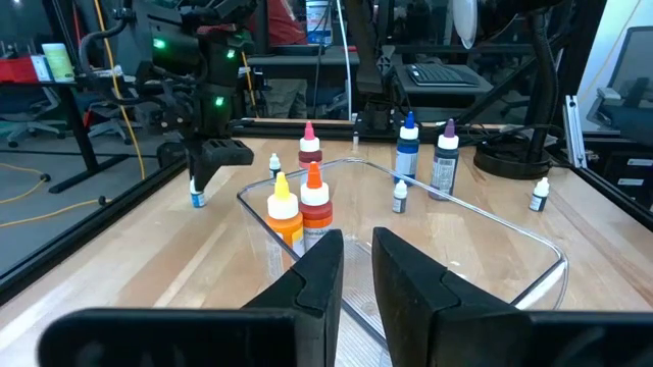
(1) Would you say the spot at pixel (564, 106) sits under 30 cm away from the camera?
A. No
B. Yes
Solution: A
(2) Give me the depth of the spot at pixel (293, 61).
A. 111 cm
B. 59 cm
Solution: A
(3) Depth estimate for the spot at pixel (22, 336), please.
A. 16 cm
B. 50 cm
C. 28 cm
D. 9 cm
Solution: C
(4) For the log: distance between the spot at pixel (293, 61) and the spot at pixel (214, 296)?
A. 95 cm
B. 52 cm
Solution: A
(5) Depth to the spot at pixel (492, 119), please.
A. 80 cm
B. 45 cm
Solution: A
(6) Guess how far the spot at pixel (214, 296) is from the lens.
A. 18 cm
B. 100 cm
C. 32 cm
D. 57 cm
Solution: C
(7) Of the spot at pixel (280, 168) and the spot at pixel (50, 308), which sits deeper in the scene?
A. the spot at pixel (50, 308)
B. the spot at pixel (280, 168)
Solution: B
